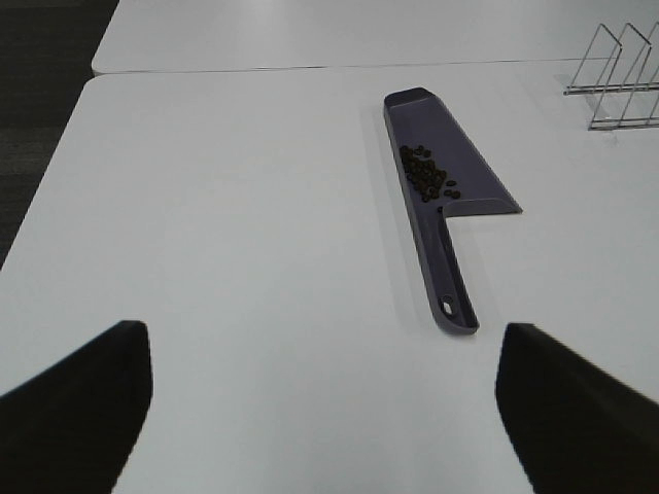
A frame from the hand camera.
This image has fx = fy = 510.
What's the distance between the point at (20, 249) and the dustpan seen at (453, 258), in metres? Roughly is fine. 0.38
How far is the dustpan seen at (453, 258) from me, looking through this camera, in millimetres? 433
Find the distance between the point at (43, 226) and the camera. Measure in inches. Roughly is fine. 18
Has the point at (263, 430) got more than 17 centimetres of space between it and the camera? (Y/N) Y.
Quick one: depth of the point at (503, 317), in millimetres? 409
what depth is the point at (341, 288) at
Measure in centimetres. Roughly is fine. 43
